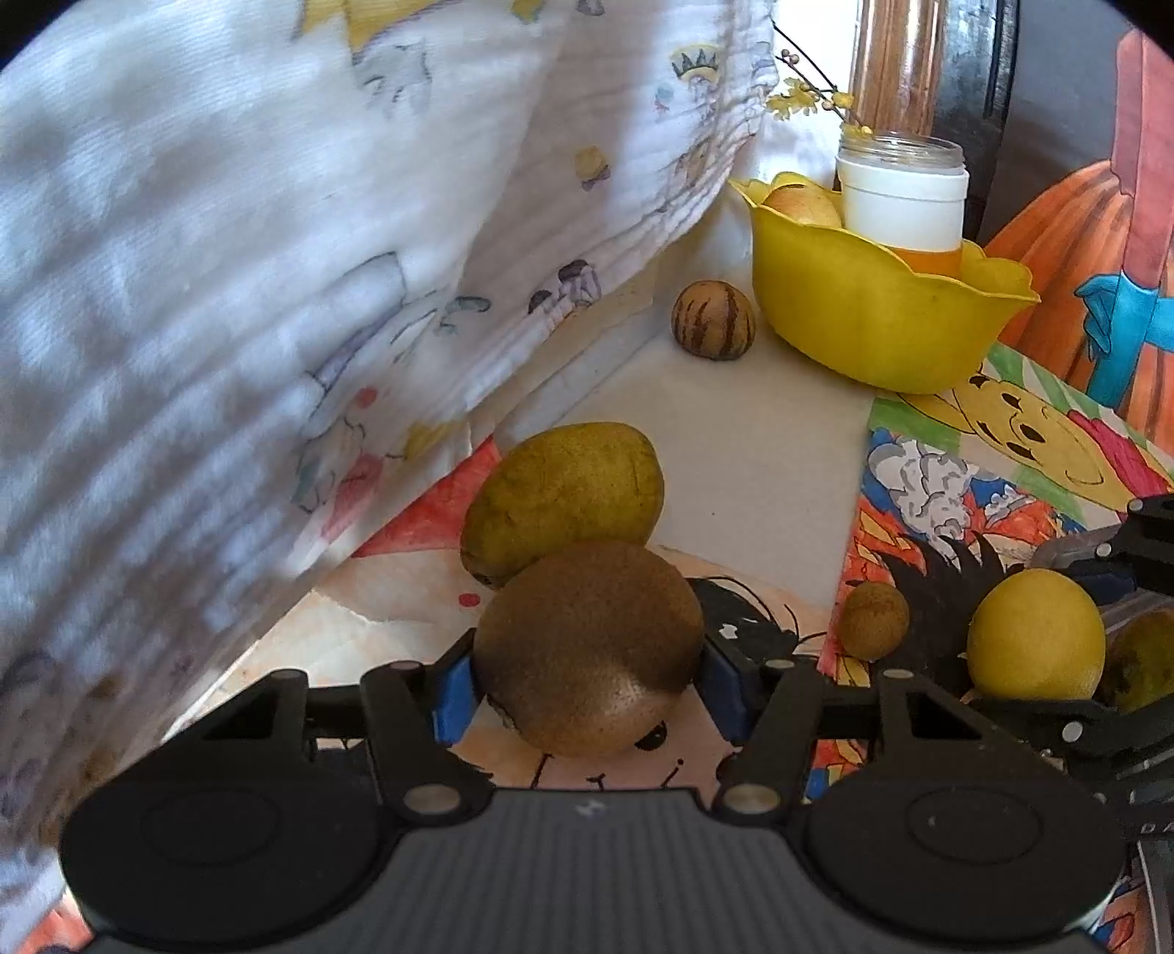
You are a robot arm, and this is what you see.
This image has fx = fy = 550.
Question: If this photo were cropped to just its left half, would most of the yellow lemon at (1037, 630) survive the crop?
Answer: no

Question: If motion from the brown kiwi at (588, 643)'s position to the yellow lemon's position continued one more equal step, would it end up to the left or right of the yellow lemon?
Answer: right

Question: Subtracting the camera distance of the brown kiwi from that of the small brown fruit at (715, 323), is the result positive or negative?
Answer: positive

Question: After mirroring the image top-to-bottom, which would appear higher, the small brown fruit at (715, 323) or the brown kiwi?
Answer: the brown kiwi

